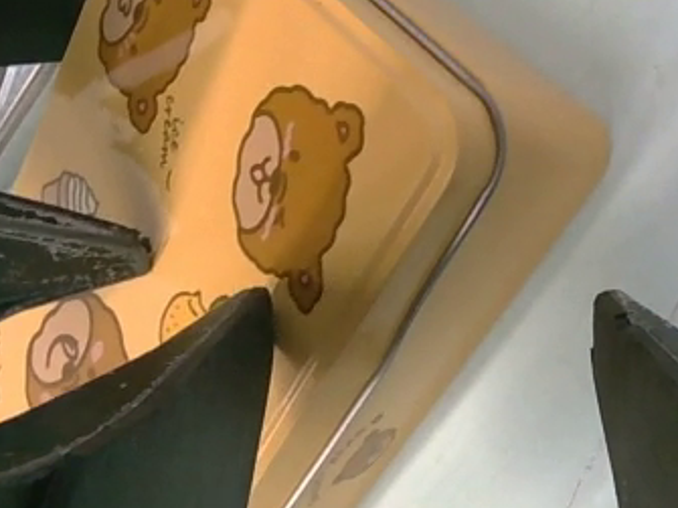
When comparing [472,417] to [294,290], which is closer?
[294,290]

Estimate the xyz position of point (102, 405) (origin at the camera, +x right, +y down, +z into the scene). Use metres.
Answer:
(-0.027, 0.017, 0.095)

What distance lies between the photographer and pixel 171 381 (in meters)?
0.102

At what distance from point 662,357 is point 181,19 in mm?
131

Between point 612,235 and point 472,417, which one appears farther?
point 472,417

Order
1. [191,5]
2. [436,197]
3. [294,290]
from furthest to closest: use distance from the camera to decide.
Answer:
[191,5] → [294,290] → [436,197]

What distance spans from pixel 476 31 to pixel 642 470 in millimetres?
107

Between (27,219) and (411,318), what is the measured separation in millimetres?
80

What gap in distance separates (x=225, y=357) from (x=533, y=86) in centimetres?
8.4

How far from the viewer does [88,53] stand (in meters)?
0.207

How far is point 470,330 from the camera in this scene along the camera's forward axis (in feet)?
0.599

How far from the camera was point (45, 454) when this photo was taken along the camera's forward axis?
0.260 ft

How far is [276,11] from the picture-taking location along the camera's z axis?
0.164 meters

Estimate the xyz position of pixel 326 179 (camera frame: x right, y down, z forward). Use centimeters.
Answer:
(-0.2, -1.5, 15.5)

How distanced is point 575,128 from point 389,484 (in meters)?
0.108

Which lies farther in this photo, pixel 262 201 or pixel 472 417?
pixel 472 417

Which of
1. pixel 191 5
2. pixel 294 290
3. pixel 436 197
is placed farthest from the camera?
pixel 191 5

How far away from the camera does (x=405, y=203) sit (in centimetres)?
14.3

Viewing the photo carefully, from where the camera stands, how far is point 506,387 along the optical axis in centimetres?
18.9

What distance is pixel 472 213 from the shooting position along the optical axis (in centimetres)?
14.5

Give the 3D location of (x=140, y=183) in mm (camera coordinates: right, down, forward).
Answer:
(-46, -17, 194)

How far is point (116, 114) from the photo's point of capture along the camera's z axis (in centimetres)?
20.0

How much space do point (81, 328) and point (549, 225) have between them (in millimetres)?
121
